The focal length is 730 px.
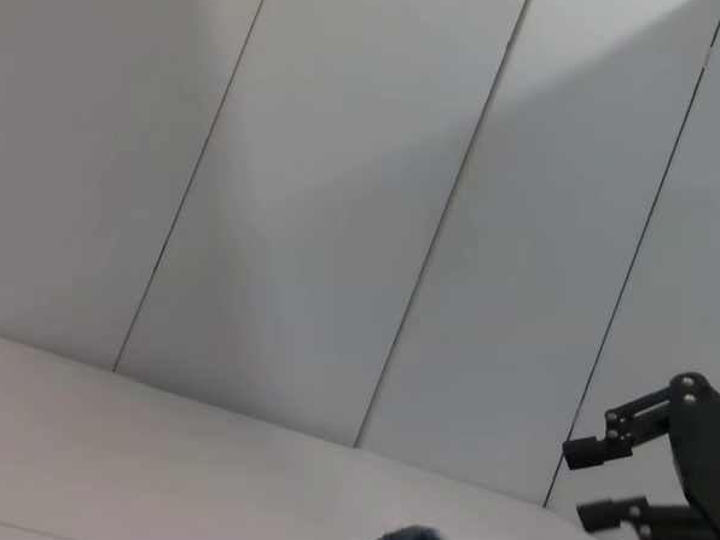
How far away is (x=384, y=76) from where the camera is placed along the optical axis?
44.82 inches

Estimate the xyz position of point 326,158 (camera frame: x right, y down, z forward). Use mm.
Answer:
(-50, -169, 1115)

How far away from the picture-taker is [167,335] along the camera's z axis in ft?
3.45

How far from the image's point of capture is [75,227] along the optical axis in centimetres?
99.3

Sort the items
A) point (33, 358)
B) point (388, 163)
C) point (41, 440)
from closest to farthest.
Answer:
point (41, 440) < point (33, 358) < point (388, 163)

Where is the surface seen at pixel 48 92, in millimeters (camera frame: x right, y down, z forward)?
(-404, -231, 963)

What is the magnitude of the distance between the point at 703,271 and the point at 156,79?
2.978ft

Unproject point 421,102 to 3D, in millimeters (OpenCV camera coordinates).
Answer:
(96, -265, 1164)

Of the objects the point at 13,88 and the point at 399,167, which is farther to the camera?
the point at 399,167

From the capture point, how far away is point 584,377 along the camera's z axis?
133.4 cm

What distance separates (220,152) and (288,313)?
258 millimetres

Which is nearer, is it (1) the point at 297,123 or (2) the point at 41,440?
(2) the point at 41,440

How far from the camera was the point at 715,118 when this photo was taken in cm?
131.1

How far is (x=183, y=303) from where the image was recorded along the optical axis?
3.466 ft

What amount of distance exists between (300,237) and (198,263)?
6.14 inches

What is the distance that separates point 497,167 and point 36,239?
710mm

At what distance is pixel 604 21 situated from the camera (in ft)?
4.19

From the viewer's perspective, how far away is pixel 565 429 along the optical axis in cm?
133.1

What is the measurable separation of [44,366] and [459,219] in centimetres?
65.9

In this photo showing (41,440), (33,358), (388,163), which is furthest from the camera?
(388,163)

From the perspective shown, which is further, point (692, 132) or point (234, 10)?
point (692, 132)

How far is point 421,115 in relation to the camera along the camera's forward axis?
116.6 centimetres

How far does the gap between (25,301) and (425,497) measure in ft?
1.96
